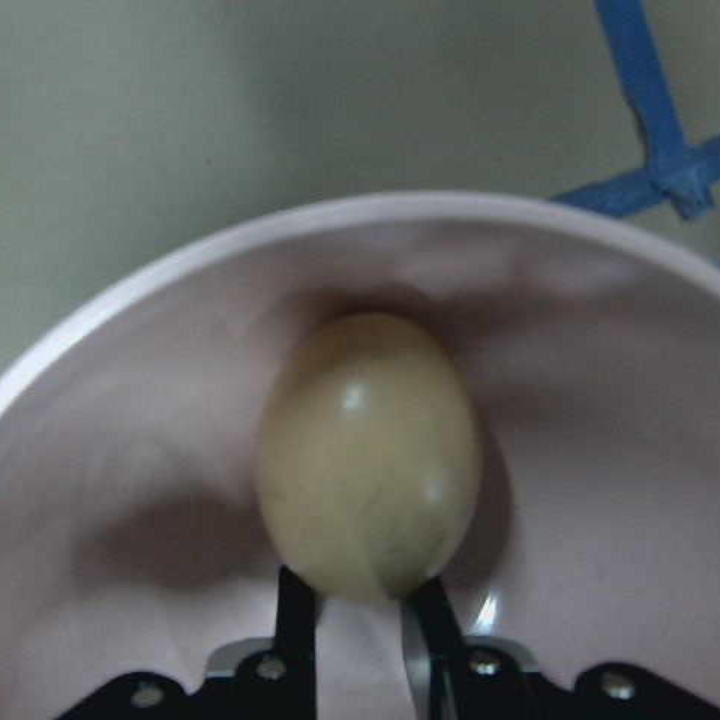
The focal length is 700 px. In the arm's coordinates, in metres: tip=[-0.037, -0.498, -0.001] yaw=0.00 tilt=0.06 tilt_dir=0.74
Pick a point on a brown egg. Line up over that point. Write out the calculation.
Brown egg: at (366, 452)
Where the gripper would land: (354, 605)
Gap right in the image ≈ 0.001 m
Gap up in the image ≈ 0.041 m
Image right, in the arm's axes = (cos(yaw), sin(yaw)) = (cos(0.00), sin(0.00)) = (1.000, 0.000)
Image up, in the arm's axes = (-sin(yaw), cos(yaw)) = (0.000, 1.000)
Move = gap right × image right + gap up × image up = 0.001 × (1.000, 0.000) + 0.041 × (0.000, 1.000) = (0.001, 0.041) m
Target = tip + move = (-0.037, -0.498) + (0.001, 0.041) = (-0.036, -0.457) m
Distance to move = √(0.001² + 0.041²) = 0.041 m
Lined up before moving (within 0.02 m)? 0.041 ≥ 0.02, so no
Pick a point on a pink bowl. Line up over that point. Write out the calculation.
Pink bowl: at (45, 452)
Where the gripper would land: (354, 605)
Gap right in the image ≈ -0.068 m
Gap up in the image ≈ 0.040 m
Image right, in the arm's axes = (cos(yaw), sin(yaw)) = (cos(0.00), sin(0.00)) = (1.000, 0.000)
Image up, in the arm's axes = (-sin(yaw), cos(yaw)) = (0.000, 1.000)
Move = gap right × image right + gap up × image up = -0.068 × (1.000, 0.000) + 0.040 × (0.000, 1.000) = (-0.068, 0.040) m
Target = tip + move = (-0.037, -0.498) + (-0.068, 0.040) = (-0.105, -0.458) m
Distance to move = √((-0.068)² + 0.040²) = 0.079 m
Lined up before moving (within 0.02 m)? 0.079 ≥ 0.02, so no
